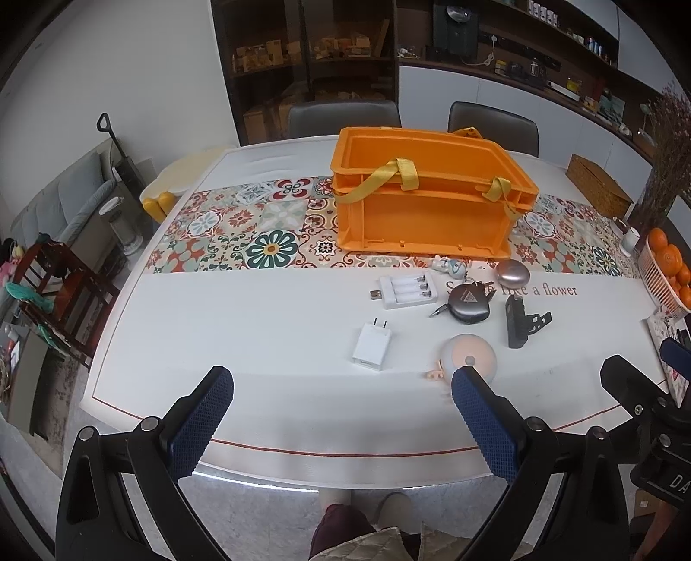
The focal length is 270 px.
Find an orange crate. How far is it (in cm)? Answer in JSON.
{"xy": [447, 217], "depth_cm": 35.0}
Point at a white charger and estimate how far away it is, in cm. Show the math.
Location: (372, 341)
Edge pixels: (365, 366), (378, 326)
Apparent span = √((378 − 365)² + (366 − 326)²) = 42 px
True span ≈ 4.9 cm
Depth = focal length × true span / apparent span = 270 × 4.9 / 42 = 31.5 cm
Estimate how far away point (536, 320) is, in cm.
29.8
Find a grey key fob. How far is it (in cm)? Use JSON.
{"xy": [469, 302], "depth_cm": 31.5}
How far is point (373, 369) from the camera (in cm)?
30.1
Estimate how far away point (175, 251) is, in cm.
45.5
